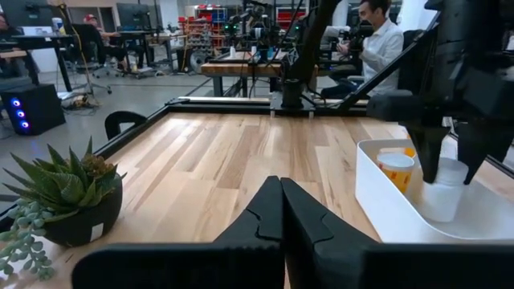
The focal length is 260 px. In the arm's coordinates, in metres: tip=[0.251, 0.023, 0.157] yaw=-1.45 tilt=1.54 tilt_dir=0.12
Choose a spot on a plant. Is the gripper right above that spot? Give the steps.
Plant: at (70, 184)
Spot straight below the gripper: below the image
Offset right in the image ≈ -0.200 m
Offset up in the image ≈ 0.129 m
Image right, in the arm's axes = (cos(yaw), sin(yaw)) = (cos(-1.45), sin(-1.45)) = (0.121, -0.993)
Image up, in the arm's axes = (-sin(yaw), cos(yaw)) = (0.993, 0.121)
Move = offset right * image right + offset up * image up = -0.200 * (0.121, -0.993) + 0.129 * (0.993, 0.121) = (0.104, 0.214) m
New position = tip + move = (0.251, 0.023) + (0.104, 0.214) = (0.355, 0.237) m
Length of the move = sqrt(0.104^2 + 0.214^2) = 0.238 m
Lined up (within 0.02 m)? 0.238 >= 0.02, so no
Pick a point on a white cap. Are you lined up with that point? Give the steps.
White cap: at (452, 169)
Spot straight below the gripper: below the image
Offset right in the image ≈ 0.212 m
Offset up in the image ≈ 0.174 m
Image right, in the arm's axes = (cos(yaw), sin(yaw)) = (cos(-1.45), sin(-1.45)) = (0.121, -0.993)
Image up, in the arm's axes = (-sin(yaw), cos(yaw)) = (0.993, 0.121)
Move = offset right * image right + offset up * image up = 0.212 * (0.121, -0.993) + 0.174 * (0.993, 0.121) = (0.198, -0.189) m
New position = tip + move = (0.251, 0.023) + (0.198, -0.189) = (0.449, -0.166) m
Length of the move = sqrt(0.198^2 + (-0.189)^2) = 0.274 m
Lined up (within 0.02 m)? 0.274 >= 0.02, so no
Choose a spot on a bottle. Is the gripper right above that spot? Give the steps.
Bottle: at (442, 193)
Spot straight below the gripper: below the image
Offset right in the image ≈ 0.203 m
Offset up in the image ≈ 0.168 m
Image right, in the arm's axes = (cos(yaw), sin(yaw)) = (cos(-1.45), sin(-1.45)) = (0.121, -0.993)
Image up, in the arm's axes = (-sin(yaw), cos(yaw)) = (0.993, 0.121)
Move = offset right * image right + offset up * image up = 0.203 * (0.121, -0.993) + 0.168 * (0.993, 0.121) = (0.191, -0.181) m
New position = tip + move = (0.251, 0.023) + (0.191, -0.181) = (0.442, -0.158) m
Length of the move = sqrt(0.191^2 + (-0.181)^2) = 0.263 m
Lined up (within 0.02 m)? 0.263 >= 0.02, so no
